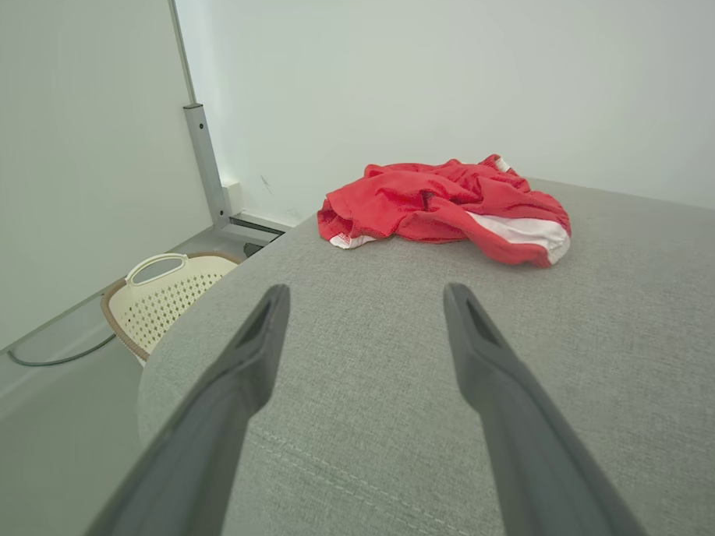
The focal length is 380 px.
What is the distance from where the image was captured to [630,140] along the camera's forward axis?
0.58m

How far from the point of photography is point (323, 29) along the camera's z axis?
2.419 feet

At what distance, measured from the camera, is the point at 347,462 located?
0.21 m

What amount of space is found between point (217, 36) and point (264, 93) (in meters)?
0.16

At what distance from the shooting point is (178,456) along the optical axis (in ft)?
0.20

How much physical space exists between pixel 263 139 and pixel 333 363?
782mm

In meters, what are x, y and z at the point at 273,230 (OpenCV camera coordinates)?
(-0.227, -0.102, 1.038)

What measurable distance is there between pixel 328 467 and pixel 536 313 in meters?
0.18

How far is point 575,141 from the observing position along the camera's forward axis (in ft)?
2.04

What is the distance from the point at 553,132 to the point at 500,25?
7.46 inches

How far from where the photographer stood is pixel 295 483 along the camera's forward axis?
21.5 cm

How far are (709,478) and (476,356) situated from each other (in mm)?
206

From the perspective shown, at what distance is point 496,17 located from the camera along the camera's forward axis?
60.1 cm

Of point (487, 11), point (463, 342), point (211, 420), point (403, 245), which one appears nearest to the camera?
point (211, 420)

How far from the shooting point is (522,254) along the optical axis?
0.30 metres

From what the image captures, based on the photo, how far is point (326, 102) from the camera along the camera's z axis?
31.47 inches

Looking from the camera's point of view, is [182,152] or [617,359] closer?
[617,359]

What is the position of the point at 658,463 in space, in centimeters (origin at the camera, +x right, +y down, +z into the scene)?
(16.1, 10.4, 19.0)

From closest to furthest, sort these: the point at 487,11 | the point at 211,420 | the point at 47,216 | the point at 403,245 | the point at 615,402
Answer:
the point at 211,420
the point at 615,402
the point at 403,245
the point at 487,11
the point at 47,216

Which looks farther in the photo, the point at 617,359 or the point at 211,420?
the point at 617,359

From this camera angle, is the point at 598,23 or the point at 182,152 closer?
the point at 598,23

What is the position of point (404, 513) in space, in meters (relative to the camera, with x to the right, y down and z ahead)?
(0.025, 0.130, 0.193)

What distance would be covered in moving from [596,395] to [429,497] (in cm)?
11.9
